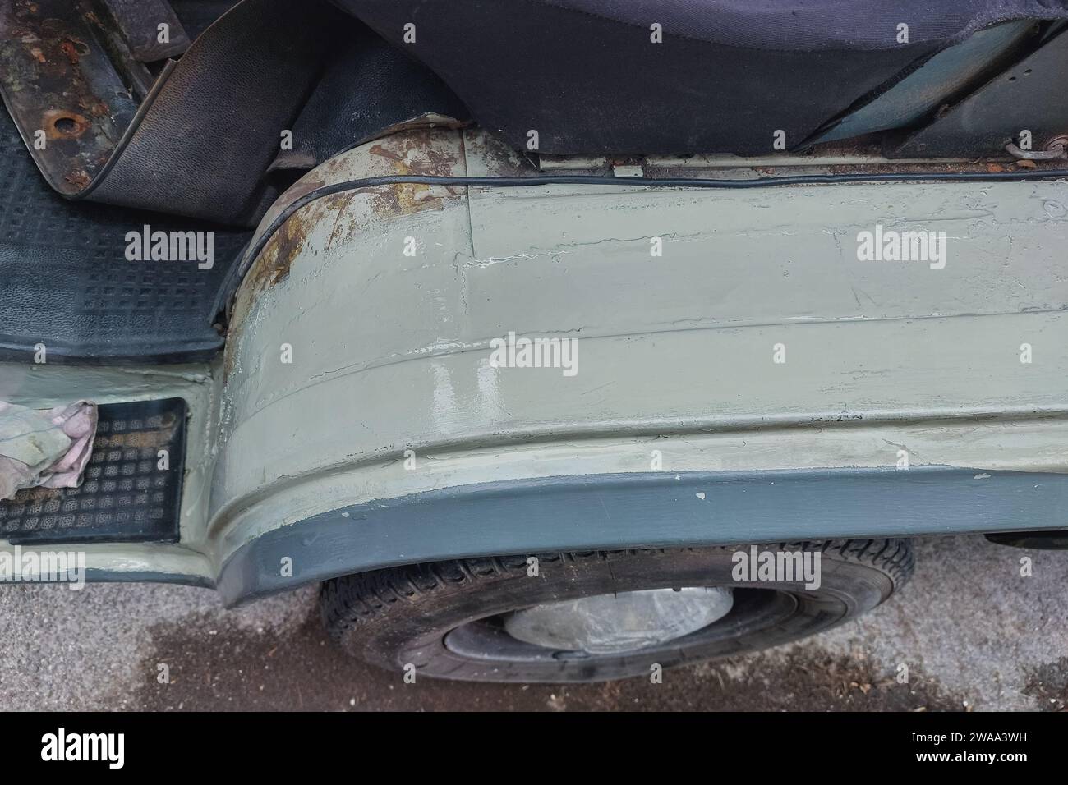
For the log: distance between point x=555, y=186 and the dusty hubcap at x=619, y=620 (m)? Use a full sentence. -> Point x=555, y=186 and the dusty hubcap at x=619, y=620 sit about 0.54 meters from each other.
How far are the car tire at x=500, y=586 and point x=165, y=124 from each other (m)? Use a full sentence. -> A string stretched from the car tire at x=500, y=586 to point x=165, y=124 would measure 0.57 meters.
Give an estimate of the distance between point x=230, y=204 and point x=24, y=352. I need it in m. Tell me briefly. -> Straight-line distance, point x=230, y=204 to point x=24, y=352: 0.26 meters.
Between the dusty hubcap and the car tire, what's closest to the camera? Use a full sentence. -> Of the dusty hubcap and the car tire, the shallower in depth is the car tire.
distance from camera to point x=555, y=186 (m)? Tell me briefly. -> Point x=555, y=186 lies at roughly 1.13 meters from the camera.
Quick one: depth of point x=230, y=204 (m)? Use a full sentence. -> Seen from the camera, point x=230, y=204 lies at a depth of 1.28 meters.
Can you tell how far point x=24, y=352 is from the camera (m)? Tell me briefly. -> In camera coordinates, point x=24, y=352 has a depth of 1.22 meters.
